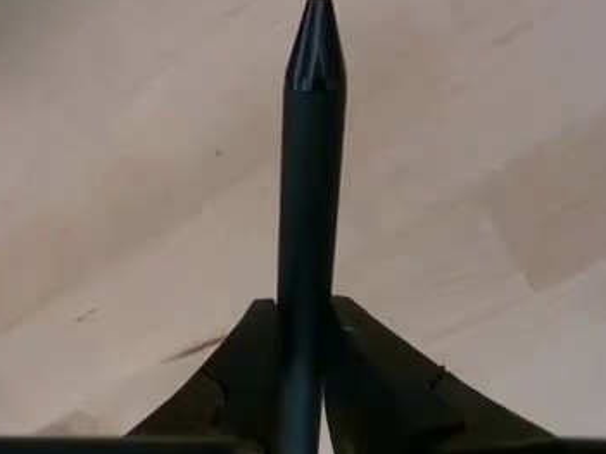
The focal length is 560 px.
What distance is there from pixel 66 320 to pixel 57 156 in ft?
0.239

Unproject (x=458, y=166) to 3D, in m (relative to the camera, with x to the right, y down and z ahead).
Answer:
(0.053, -0.021, 0.202)

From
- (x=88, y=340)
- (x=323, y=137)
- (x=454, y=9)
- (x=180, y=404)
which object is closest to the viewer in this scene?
(x=180, y=404)

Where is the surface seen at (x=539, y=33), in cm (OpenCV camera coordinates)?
(7.4, -6.2, 18.7)

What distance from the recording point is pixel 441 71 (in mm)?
193

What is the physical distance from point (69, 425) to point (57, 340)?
0.146 feet

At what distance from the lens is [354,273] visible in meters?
0.216

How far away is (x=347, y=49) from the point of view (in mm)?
193

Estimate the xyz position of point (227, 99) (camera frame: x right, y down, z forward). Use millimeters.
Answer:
(-28, -46, 201)

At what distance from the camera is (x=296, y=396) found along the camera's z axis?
3.54 inches

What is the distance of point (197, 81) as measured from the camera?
0.656 ft

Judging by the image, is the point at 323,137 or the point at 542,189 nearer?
the point at 323,137

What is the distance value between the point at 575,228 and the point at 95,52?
182 mm

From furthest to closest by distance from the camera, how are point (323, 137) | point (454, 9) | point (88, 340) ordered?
point (88, 340)
point (454, 9)
point (323, 137)

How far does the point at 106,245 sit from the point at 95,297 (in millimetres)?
25

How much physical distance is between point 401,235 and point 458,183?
0.088 ft

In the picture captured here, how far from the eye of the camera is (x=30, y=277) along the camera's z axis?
0.755ft

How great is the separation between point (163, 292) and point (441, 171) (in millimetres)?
118

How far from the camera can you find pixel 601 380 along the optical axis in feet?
0.724

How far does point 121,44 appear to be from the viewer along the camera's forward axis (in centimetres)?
19.8

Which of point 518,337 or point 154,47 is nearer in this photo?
point 154,47

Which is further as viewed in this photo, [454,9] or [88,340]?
[88,340]

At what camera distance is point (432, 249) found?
0.692ft
